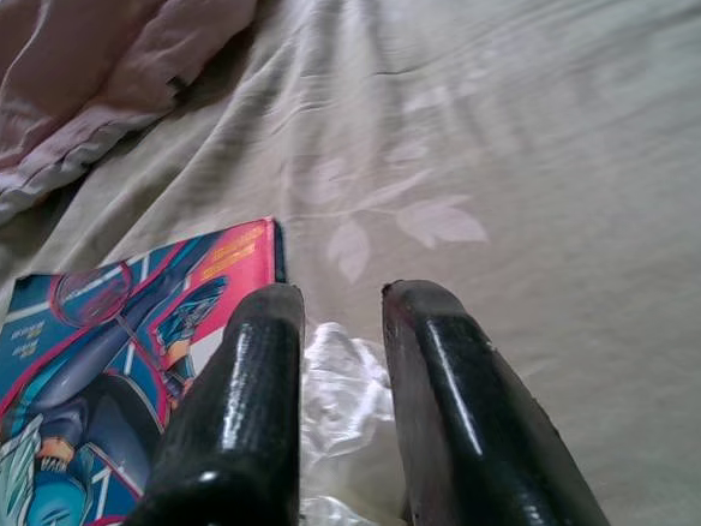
Relative to the camera, pixel 340,356 sits at a depth of 172 mm.
The vector from pixel 237,40 to pixel 349,126 has a length of 181 mm.
Out of pixel 693,198 and pixel 286,11, the one further from the camera is pixel 286,11.
The estimated depth of pixel 237,40 from the camera is 398 mm.
In this image, the depth of pixel 264,65 is roughly 355 mm.
